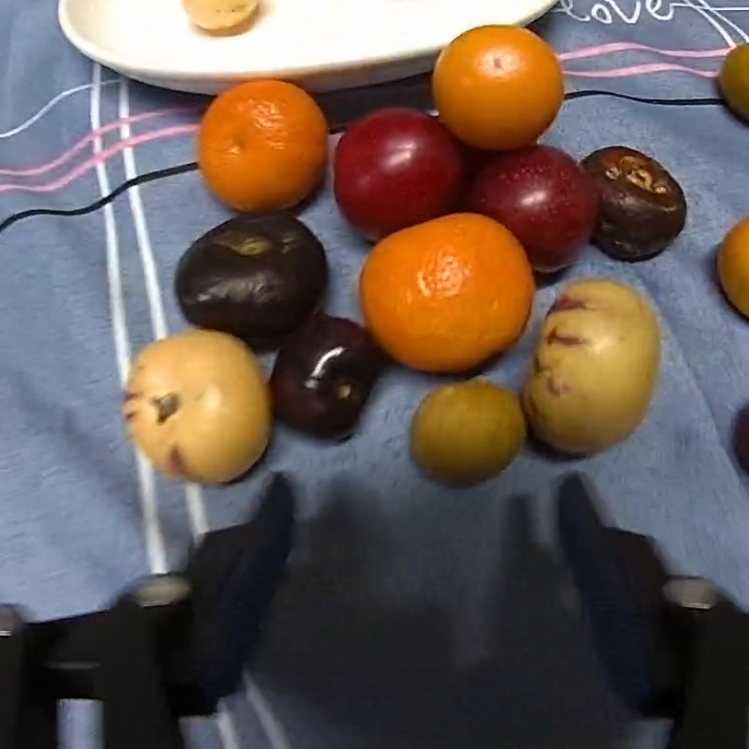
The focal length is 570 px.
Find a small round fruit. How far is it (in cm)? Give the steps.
Pixel: (467, 432)
Endpoints: (410, 443), (525, 423)
Apparent span = √((525 − 410)² + (443 − 423)²) = 117 px
Physical span ≈ 2.9 cm
Distance from the camera = focal length × physical span ÷ apparent span = 570 × 2.9 ÷ 117 = 14.1 cm
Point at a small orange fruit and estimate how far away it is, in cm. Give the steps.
Pixel: (447, 290)
Endpoints: (364, 321), (530, 269)
Apparent span = √((530 − 364)² + (321 − 269)²) = 174 px
Physical span ≈ 4.5 cm
Distance from the camera = focal length × physical span ÷ apparent span = 570 × 4.5 ÷ 174 = 14.7 cm
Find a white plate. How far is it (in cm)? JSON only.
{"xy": [329, 29], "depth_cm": 22.2}
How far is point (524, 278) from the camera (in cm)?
14.4
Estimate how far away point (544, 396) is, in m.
0.13
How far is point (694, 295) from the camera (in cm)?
17.7
